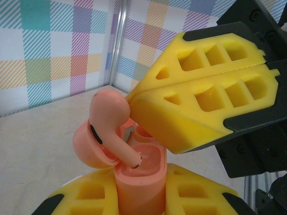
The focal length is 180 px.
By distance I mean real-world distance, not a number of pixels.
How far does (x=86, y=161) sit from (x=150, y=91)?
0.115 ft

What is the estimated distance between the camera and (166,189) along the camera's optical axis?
64mm

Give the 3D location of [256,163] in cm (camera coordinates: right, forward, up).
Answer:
(7.0, 10.6, -3.4)

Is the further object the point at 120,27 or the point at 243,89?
the point at 120,27

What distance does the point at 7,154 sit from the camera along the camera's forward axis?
0.427 meters

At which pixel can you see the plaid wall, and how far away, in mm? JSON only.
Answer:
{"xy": [53, 44], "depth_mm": 605}

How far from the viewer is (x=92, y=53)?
2.544 feet

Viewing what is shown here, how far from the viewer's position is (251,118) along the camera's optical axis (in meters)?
0.066

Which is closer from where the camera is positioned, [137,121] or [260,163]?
[137,121]

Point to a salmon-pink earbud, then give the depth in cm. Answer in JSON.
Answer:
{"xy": [107, 118], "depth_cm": 5.9}

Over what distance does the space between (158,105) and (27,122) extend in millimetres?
598

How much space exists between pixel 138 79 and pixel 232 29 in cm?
81.0

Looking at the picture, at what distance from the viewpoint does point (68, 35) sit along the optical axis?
0.640m

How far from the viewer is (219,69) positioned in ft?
0.240

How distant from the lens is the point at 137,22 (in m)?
0.795

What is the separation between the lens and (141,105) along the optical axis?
0.218ft

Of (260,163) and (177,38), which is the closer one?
(177,38)

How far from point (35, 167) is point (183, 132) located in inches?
17.91

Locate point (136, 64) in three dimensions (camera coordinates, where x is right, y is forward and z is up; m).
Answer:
(-0.024, 0.866, 0.213)

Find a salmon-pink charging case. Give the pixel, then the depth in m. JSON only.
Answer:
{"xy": [143, 173], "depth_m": 0.069}
